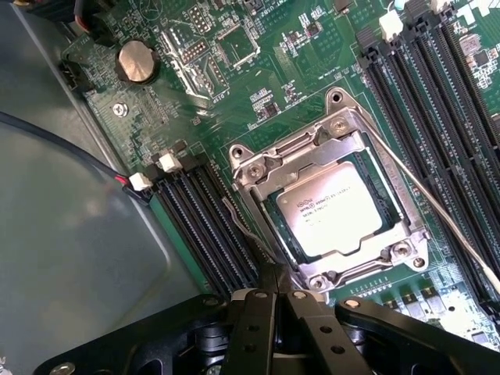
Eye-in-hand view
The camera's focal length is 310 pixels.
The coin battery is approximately 1.9 centimeters in width.
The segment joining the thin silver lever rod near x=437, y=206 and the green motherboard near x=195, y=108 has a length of 12.7 centimeters.
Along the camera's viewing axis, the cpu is 15.4 centimeters out.
